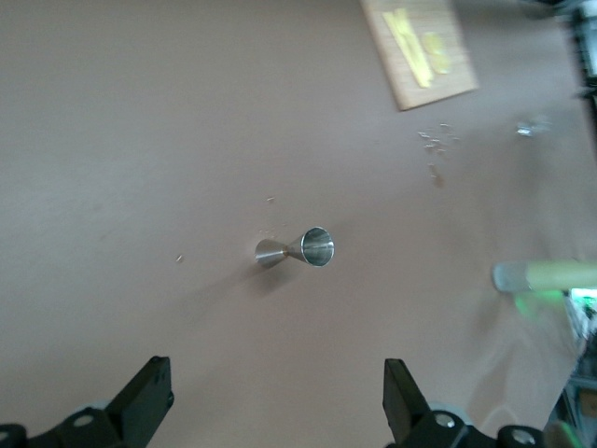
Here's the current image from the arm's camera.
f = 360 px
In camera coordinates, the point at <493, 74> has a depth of 1030 mm.
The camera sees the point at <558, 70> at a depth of 1360 mm.
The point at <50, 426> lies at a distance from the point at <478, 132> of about 1011 mm.
